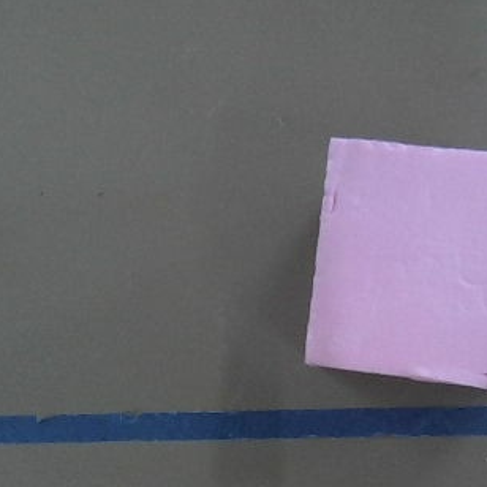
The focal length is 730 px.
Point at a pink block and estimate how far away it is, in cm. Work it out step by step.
Pixel: (440, 253)
Opposite edges: (426, 380), (451, 149)
Apparent size = sqrt((451 - 426)**2 + (380 - 149)**2) = 232 px
Real size ~ 5.9 cm
Distance from the camera = focal length * real size / apparent size = 730 * 5.9 / 232 = 18.6 cm
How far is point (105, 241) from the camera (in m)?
0.253
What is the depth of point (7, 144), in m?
0.256
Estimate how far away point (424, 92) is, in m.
0.248
